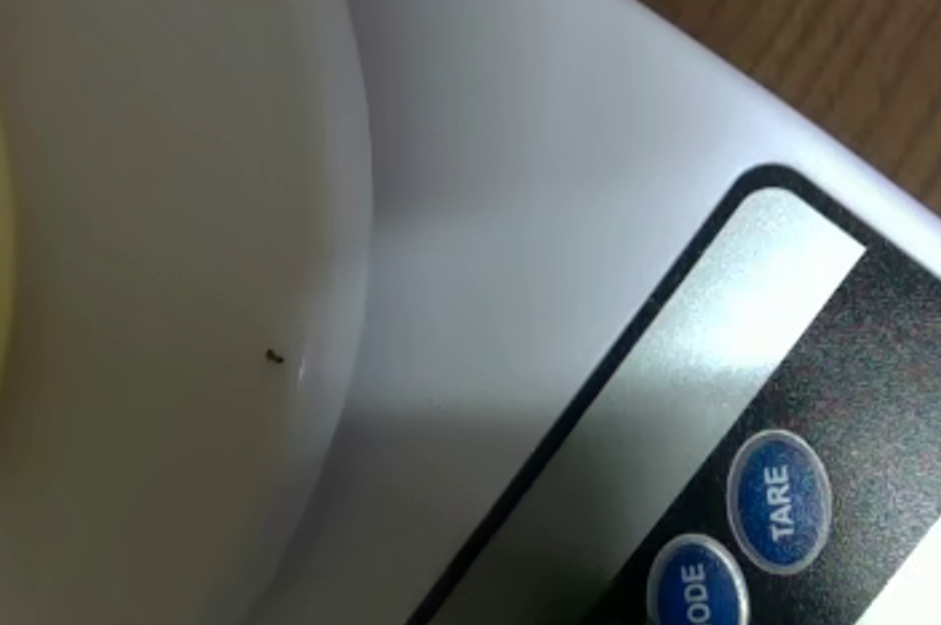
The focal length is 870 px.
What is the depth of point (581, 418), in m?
0.09
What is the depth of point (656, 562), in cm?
9.4
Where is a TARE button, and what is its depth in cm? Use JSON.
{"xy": [776, 484], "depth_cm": 9.3}
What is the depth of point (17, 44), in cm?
8.1
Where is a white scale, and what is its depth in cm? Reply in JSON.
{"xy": [669, 287], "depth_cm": 9.2}
